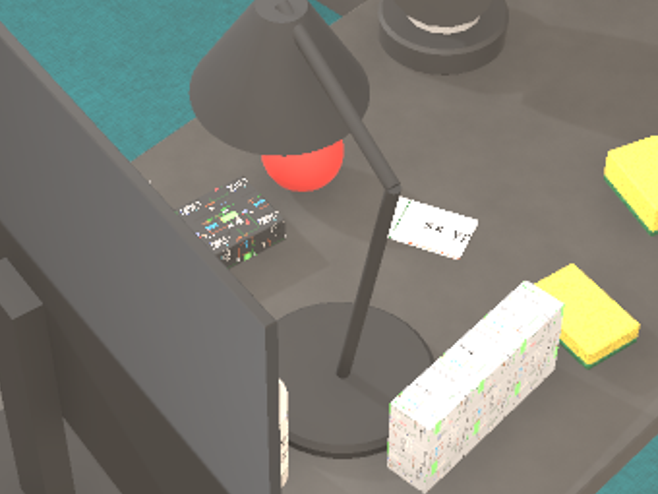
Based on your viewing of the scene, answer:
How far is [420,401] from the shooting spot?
4.605 feet

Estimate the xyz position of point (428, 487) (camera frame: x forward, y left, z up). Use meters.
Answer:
(1.449, -0.082, -0.198)

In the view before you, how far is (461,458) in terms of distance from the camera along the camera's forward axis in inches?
58.02

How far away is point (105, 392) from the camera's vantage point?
3.902 ft

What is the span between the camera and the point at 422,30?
1.795 meters

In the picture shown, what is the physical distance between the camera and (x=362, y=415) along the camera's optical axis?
58.37 inches

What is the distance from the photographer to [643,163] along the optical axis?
1.662 meters

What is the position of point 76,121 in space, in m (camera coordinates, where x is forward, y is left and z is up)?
(0.990, 0.145, 0.072)

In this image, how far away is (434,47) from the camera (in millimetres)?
1777

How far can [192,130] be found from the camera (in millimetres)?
1743

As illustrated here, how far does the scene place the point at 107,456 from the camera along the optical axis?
126.1cm
